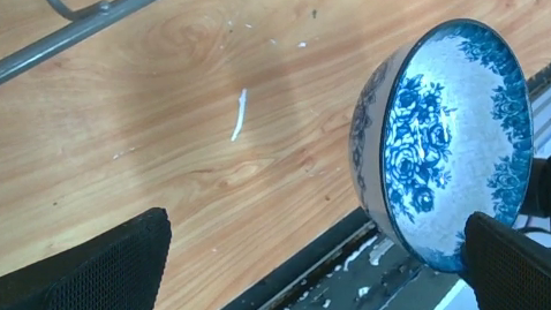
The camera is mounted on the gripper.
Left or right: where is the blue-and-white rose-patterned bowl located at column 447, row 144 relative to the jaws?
Right.

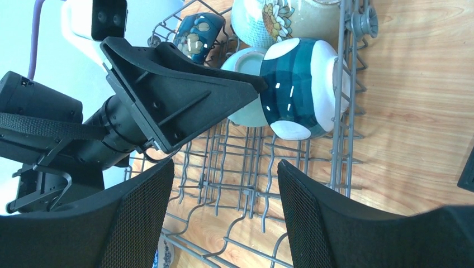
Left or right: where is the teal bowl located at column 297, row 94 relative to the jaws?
Right.

